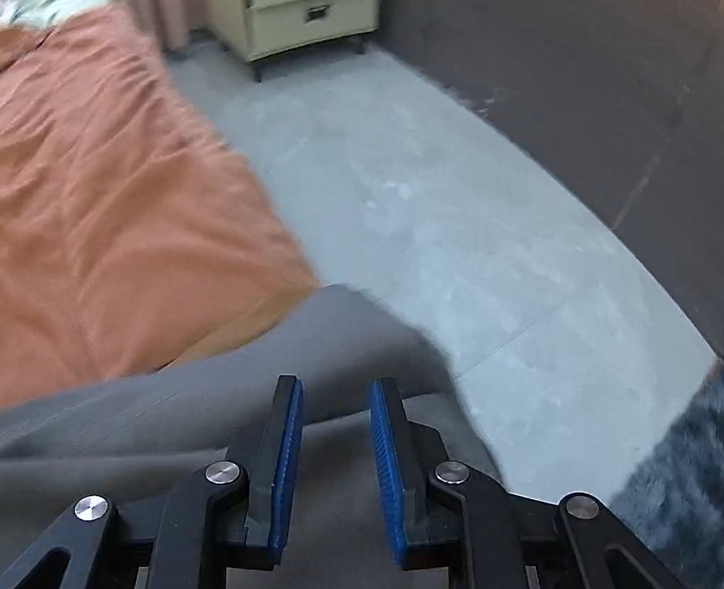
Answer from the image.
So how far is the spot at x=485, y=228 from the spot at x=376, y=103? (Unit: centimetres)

48.8 cm

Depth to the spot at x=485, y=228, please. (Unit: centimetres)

91.7 cm

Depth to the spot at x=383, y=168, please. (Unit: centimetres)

98.9 cm

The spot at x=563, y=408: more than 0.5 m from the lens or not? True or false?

true

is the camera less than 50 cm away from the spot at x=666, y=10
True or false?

false

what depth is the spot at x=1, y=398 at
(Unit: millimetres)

242 mm

